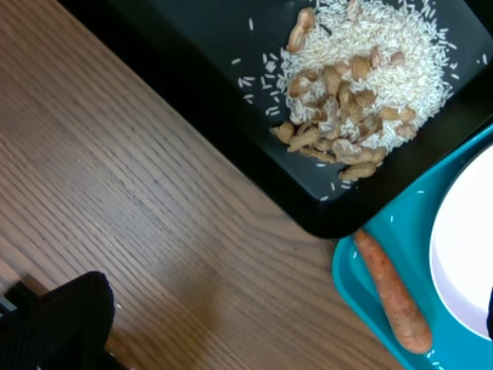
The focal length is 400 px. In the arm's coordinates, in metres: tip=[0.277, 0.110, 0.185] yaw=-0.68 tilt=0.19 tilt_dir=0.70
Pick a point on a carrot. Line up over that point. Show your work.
Carrot: pixel (402, 310)
Where the gripper would land: (291, 133)
Gap right in the picture ≈ 0.082 m
Gap up in the picture ≈ -0.130 m
Picture right, in the arm's axes = (cos(yaw), sin(yaw)) = (cos(-0.68), sin(-0.68)) = (0.778, -0.629)
Picture up, in the arm's axes = (-sin(yaw), cos(yaw)) = (0.629, 0.778)
Move = gap right · picture right + gap up · picture up = 0.082 · (0.778, -0.629) + (-0.130) · (0.629, 0.778) = (-0.018, -0.153) m
Goal = tip + move = (0.277, 0.110) + (-0.018, -0.153) = (0.259, -0.043) m
Distance to move = √((-0.018)² + (-0.153)²) = 0.154 m
Lined up already (within 0.02 m)? 0.154 ≥ 0.02, so no
